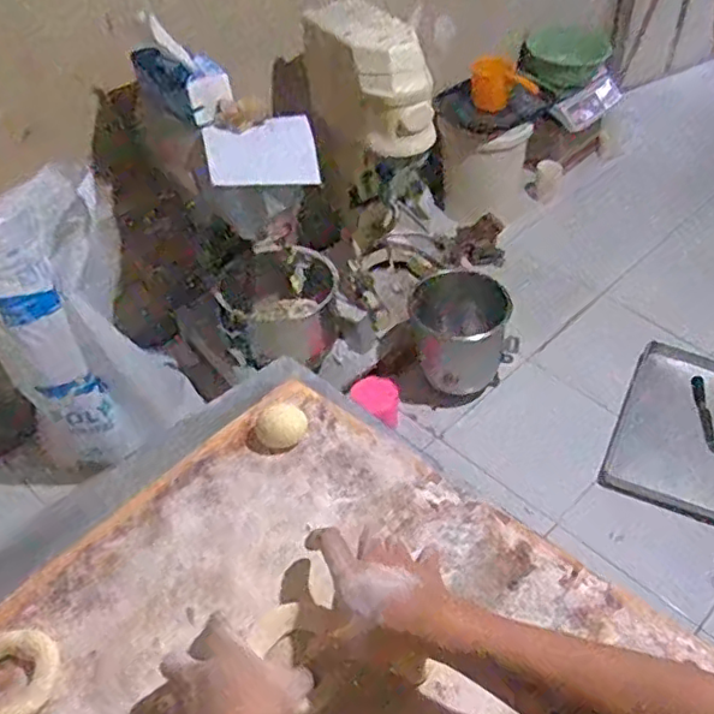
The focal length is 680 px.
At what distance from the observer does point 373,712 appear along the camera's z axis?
0.505 metres

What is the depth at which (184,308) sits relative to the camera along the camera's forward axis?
5.933 feet

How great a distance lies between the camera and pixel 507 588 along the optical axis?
1.862 ft

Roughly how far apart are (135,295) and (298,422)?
1187mm

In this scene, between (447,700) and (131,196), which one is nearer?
(447,700)

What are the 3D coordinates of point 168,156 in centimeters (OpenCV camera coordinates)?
(-39.7, -42.5, 163.9)

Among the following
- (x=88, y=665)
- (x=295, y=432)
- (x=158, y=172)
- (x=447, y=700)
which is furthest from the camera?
(x=158, y=172)

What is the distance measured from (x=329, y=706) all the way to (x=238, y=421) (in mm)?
313

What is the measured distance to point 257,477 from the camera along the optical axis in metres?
0.675

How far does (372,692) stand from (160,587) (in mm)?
213

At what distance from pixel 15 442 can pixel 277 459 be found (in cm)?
145.2

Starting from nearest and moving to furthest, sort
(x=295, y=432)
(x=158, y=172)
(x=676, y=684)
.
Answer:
(x=676, y=684) < (x=295, y=432) < (x=158, y=172)

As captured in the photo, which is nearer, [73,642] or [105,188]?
[73,642]

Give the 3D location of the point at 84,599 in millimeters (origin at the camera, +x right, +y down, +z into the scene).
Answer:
(-228, 211, 607)

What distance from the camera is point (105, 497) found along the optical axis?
6.411ft

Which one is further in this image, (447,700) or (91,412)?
(91,412)

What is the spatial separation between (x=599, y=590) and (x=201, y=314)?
140.2 centimetres

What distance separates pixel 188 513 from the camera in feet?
2.155

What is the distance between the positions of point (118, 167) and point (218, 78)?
371mm

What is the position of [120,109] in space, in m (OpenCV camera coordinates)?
(-0.499, -0.525, 1.665)

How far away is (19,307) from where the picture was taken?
1.565 metres

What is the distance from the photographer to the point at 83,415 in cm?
173.7

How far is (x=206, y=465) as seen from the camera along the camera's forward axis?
0.694 meters
